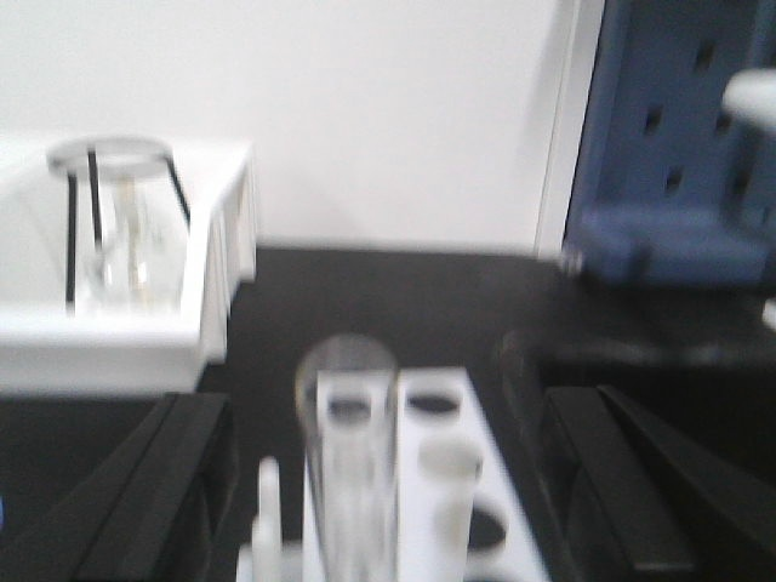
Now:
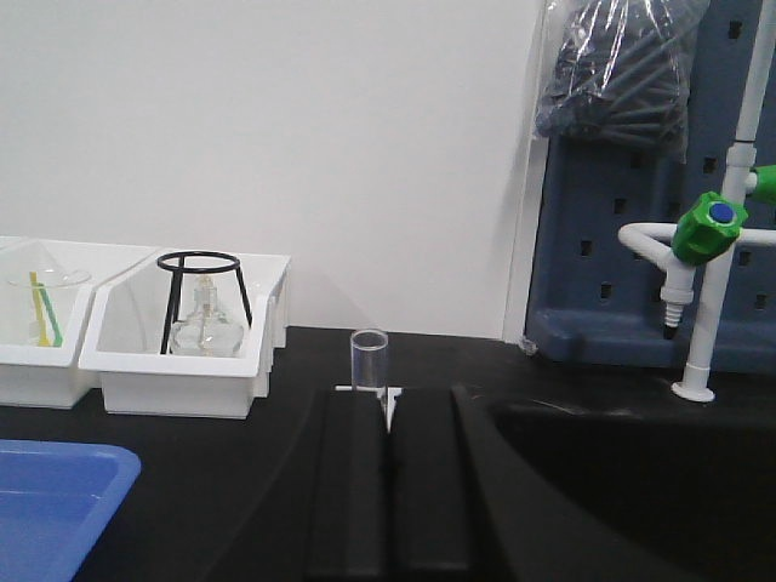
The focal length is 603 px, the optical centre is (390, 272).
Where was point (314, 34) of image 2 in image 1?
out of view
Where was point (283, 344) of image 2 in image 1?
[251, 276]
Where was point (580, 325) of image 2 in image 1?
[642, 232]
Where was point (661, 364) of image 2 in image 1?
[748, 281]
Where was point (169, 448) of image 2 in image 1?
[77, 445]
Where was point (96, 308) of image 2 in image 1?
out of view
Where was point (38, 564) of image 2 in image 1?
out of view
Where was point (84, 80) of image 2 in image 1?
out of view
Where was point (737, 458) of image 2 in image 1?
out of view
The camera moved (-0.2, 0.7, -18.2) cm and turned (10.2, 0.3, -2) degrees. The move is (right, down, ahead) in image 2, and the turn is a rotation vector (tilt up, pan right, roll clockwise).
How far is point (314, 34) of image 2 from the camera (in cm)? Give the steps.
In image 1: out of view, so can't triangulate
Estimated depth ~ 74.1 cm
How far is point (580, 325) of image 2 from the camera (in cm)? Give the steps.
In image 1: (642, 232)
Lens distortion: small
Corrected for the turn = (642, 232) rotated by (-10.2, -0.3, 2) degrees = (639, 348)
Shift in x = 639 - 580 = 59 px
Pixels from centre = 639 - 390 = 249 px
Depth = (focal length * move right - pixels from centre * move ahead) / shift = (603 * (-0.2) - 249 * (-18.2)) / 59 = (-120.6 - (-4531.8)) / 59 = 4411.2 / 59 = 74.8 cm
